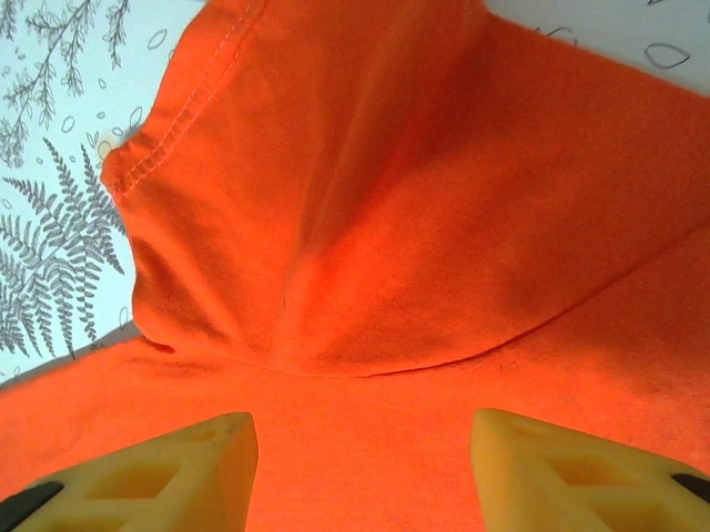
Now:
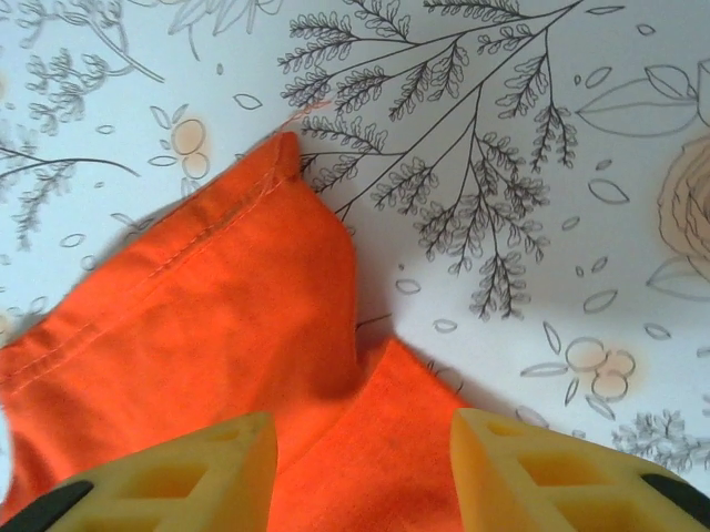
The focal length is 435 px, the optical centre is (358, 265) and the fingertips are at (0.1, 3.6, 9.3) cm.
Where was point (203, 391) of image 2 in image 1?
[299, 143]
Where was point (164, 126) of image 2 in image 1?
out of view
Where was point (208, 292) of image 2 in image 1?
[290, 35]
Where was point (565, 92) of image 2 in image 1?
out of view
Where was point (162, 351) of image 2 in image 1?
[254, 117]
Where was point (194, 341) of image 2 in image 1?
[284, 94]
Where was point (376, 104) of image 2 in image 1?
out of view
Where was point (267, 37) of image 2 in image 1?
out of view
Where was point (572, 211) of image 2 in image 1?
out of view
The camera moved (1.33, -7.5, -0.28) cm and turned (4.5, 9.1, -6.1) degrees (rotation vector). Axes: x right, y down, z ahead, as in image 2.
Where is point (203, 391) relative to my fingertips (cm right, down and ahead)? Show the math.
In image 1: (299, 143)
Lens distortion: small
Corrected for the turn = (299, 143) rotated by (-4.5, -9.1, 6.1) degrees = (240, 167)
Parallax in y = 167 − 391 = -224 px
Pixels from centre = 167 − 265 = -98 px
Depth = (focal length × move down − pixels from centre × move ahead) / parallax = (435 × (-7.5) − (-98) × (-0.28)) / (-224) = (-3262.5 − 27.44) / (-224) = -3289.94 / (-224) = 14.7 cm
Right of the camera = (x − centre x) × depth / focal length = (203 − 358) × 14.7 / 435 = -5.2 cm
Down from the camera = (y − centre y) × depth / focal length = (391 − 265) × 14.7 / 435 = 4.3 cm
Offset = (right, down, depth) − fingertips = (-5.2, 4.3, 14.7) − (0.1, 3.6, 9.3) = (-5.3, 0.7, 5.4) cm
Would the fingertips close on that exact spot? no
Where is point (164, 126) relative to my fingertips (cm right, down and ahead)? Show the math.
In image 1: out of view, so can't triangulate
Depth by eye ≈ 14.5 cm
Right of the camera = (x − centre x) × depth / focal length = (164 − 358) × 14.5 / 435 = -6.5 cm
Down from the camera = (y − centre y) × depth / focal length = (126 − 265) × 14.5 / 435 = -4.6 cm
Offset = (right, down, depth) − fingertips = (-6.5, -4.6, 14.5) − (0.1, 3.6, 9.3) = (-6.6, -8.2, 5.2) cm
Would the fingertips close on that exact spot? no
